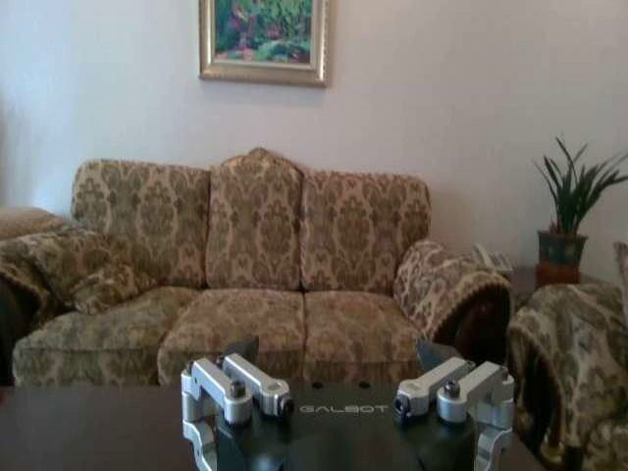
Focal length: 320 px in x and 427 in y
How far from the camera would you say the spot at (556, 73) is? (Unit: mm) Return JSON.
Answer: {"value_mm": 2141}
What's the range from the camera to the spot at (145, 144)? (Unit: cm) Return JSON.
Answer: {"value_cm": 204.3}
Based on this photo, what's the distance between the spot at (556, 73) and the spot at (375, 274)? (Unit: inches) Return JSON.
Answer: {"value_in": 65.1}
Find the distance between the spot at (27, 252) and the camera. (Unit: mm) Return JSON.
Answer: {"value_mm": 1335}
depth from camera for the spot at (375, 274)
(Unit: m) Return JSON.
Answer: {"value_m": 1.814}
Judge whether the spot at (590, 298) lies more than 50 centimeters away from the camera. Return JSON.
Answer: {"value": true}
